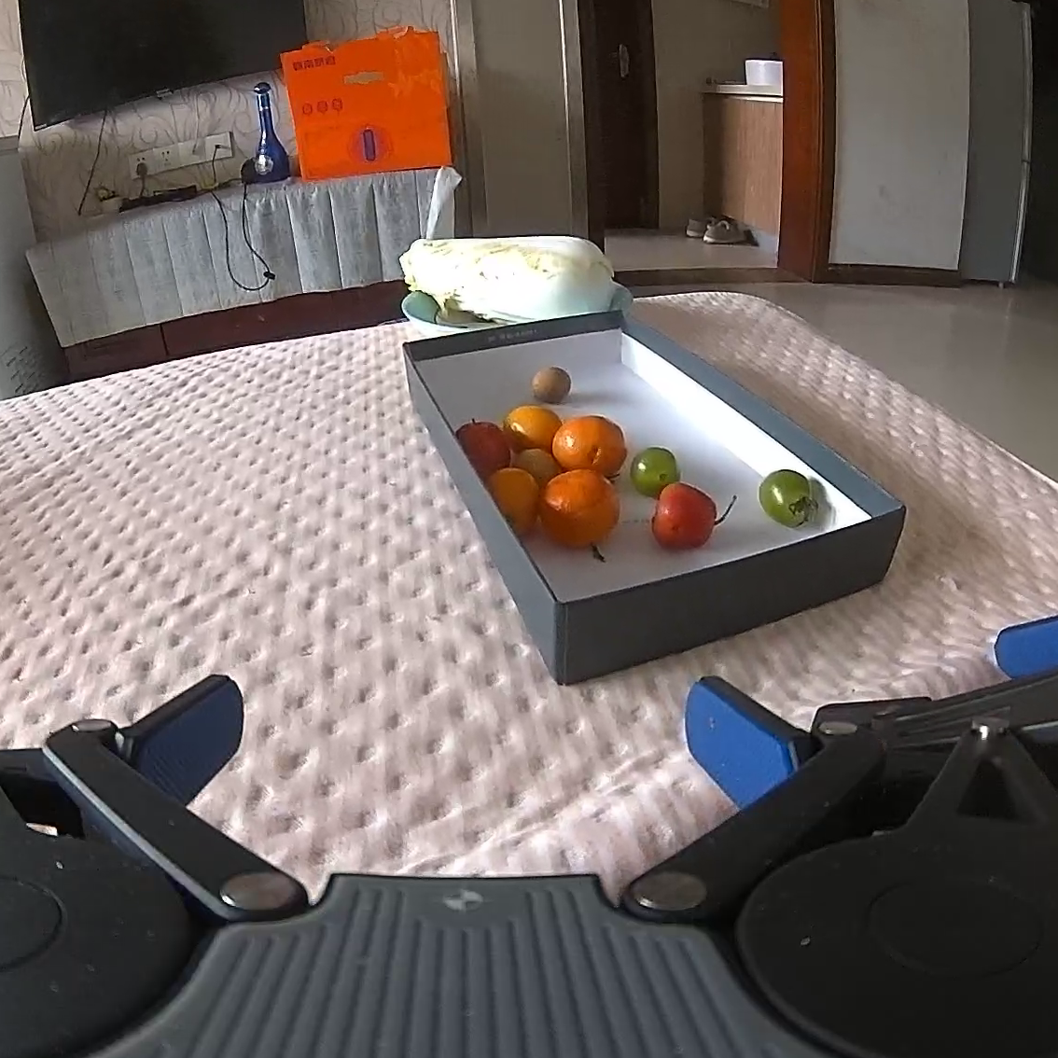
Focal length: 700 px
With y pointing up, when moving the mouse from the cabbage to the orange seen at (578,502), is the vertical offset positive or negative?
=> negative
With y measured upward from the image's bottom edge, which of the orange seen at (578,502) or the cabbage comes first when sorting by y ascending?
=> the orange
